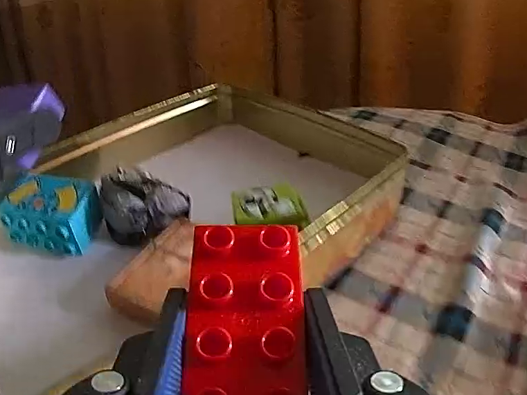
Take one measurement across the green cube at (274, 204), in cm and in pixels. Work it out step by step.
Physical size: about 4.4 cm
Edge pixels: (231, 202), (305, 207)
Size in pixels = sqrt((305 - 231)^2 + (207 - 202)^2) = 74 px
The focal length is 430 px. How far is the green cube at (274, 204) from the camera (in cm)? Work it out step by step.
Distance = focal length * physical size / size in pixels = 430 * 4.4 / 74 = 25.6 cm
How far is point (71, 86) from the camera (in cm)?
127.2
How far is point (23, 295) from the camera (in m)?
0.231
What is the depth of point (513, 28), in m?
0.512
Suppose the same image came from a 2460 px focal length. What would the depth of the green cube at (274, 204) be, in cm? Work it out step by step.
Distance = focal length * physical size / size in pixels = 2460 * 4.4 / 74 = 146.3 cm
